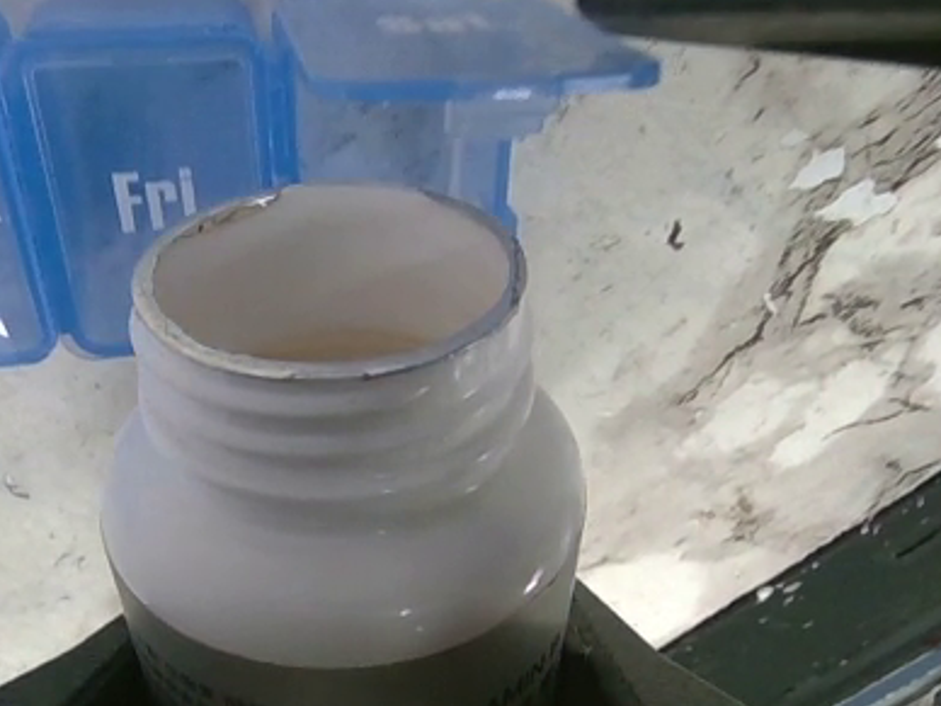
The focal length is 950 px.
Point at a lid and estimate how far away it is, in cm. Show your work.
Position in the image: (132, 90)
Opposite edges: (26, 180), (268, 160)
Size in the image = √((268 − 26)² + (180 − 160)²) = 243 px
Physical size ≈ 2.7 cm
Distance = focal length × physical size / size in the image = 950 × 2.7 / 243 = 10.6 cm
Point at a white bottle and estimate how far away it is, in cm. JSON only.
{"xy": [343, 505], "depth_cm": 8.0}
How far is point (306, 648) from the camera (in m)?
0.083
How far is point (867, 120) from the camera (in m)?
0.144
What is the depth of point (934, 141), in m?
0.149
